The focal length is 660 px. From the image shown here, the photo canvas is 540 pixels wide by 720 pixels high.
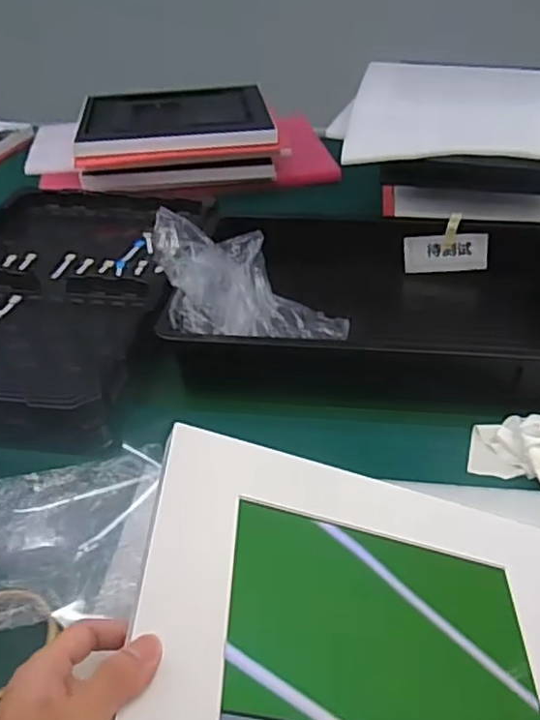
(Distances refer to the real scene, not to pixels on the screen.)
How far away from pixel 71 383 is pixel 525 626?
1.493 ft

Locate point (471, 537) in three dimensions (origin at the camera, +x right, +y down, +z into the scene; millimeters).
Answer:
(147, 129, 460)

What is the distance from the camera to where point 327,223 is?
0.861m

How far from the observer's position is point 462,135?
780 millimetres

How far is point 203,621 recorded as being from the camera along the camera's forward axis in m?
0.342

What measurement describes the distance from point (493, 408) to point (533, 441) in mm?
73

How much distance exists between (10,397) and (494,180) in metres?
0.617

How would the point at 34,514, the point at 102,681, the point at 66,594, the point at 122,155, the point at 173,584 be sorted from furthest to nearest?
the point at 122,155 → the point at 34,514 → the point at 66,594 → the point at 173,584 → the point at 102,681

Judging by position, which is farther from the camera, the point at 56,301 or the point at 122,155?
the point at 122,155

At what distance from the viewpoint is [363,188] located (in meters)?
1.104

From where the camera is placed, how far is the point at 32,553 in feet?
1.789

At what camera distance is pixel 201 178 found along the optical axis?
1.056m

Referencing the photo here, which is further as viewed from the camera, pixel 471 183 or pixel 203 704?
pixel 471 183

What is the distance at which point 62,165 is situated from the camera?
3.470 ft

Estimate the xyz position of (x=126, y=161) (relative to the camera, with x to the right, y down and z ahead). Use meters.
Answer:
(-0.213, -0.296, 1.032)

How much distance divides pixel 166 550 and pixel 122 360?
0.333 meters

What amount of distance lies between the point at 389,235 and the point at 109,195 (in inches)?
17.30

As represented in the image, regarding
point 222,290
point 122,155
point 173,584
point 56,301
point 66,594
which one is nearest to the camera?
point 173,584

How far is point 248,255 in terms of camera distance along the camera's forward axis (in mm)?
735

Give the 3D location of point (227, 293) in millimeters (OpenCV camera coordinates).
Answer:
(-44, -70, 729)

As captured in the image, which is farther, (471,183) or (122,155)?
(122,155)

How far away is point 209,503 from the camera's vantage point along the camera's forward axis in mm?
402

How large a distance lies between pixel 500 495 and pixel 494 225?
0.389 metres
